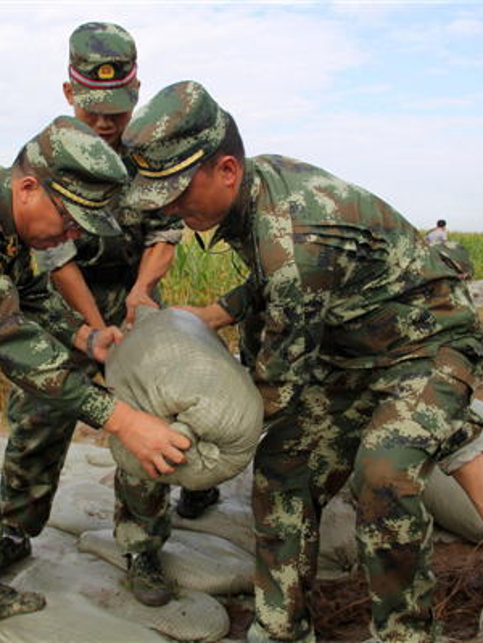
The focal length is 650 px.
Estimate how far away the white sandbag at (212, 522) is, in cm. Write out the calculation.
Endpoints: (173, 514), (254, 541)
Real size ~ 38.1 cm
Size in the image = sqrt((254 - 173)**2 + (541 - 514)**2) = 85 px
Distance = focal length * real size / size in the image = 650 * 38.1 / 85 = 291.4 cm
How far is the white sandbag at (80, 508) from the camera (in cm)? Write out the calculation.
Endpoints: (51, 508), (114, 508)
Real size ~ 30.4 cm
Size in the image = 114 - 51 = 63 px
Distance = focal length * real size / size in the image = 650 * 30.4 / 63 = 313.7 cm
